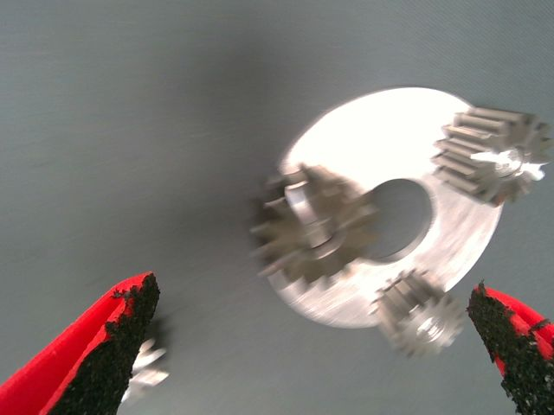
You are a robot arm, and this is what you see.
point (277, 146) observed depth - 15.3 cm
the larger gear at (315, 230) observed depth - 14.0 cm
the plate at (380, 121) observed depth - 15.6 cm
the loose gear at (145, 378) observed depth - 18.6 cm
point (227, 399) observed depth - 21.1 cm
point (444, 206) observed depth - 18.4 cm
